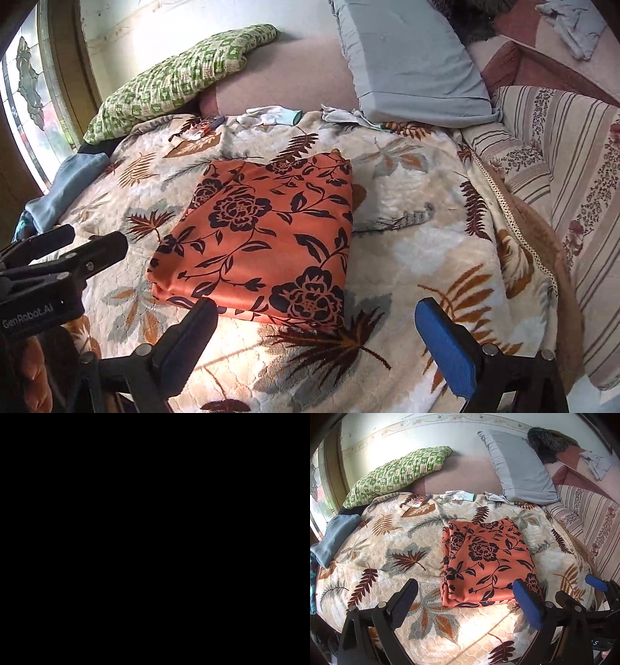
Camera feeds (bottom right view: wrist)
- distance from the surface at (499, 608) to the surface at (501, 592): 2.1 inches
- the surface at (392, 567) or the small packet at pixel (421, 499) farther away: the small packet at pixel (421, 499)
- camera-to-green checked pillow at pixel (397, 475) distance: 18.1 inches
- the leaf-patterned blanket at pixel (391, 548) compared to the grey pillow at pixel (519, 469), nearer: the leaf-patterned blanket
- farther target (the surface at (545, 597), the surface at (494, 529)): the surface at (494, 529)
